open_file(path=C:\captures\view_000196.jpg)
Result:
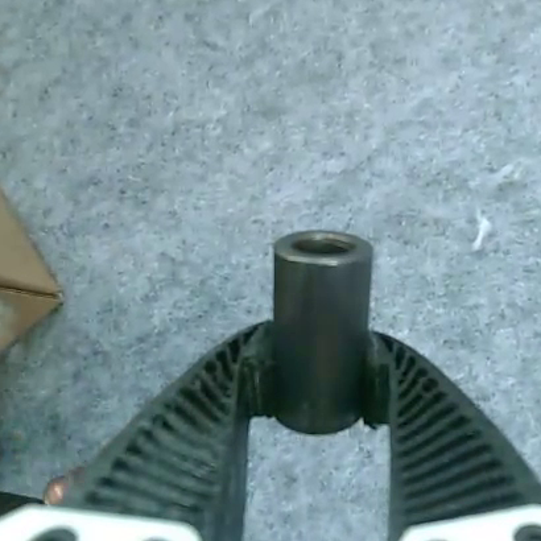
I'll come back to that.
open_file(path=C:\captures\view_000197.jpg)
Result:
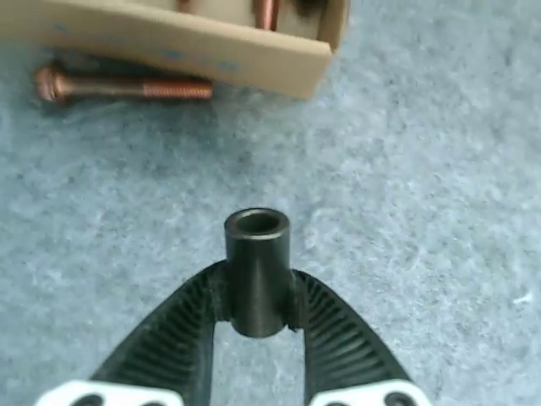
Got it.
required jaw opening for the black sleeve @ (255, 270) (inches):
0.8
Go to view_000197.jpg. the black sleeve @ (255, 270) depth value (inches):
4.1
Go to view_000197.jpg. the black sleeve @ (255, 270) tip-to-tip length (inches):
1.5
